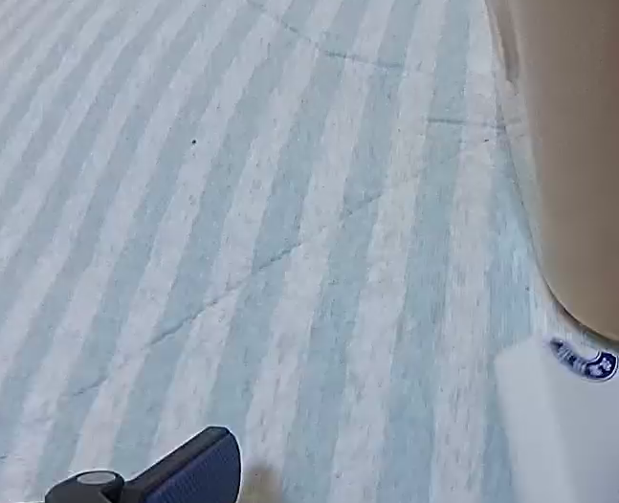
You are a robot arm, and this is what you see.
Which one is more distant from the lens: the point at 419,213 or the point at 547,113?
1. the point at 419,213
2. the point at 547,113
1
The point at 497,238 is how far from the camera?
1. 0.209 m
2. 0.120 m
1
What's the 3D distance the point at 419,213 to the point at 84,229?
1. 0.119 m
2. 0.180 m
1
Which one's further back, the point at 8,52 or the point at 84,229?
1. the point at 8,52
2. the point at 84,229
1
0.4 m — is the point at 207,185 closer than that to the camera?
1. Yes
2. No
1
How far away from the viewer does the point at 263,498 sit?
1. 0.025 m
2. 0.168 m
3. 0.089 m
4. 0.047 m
2
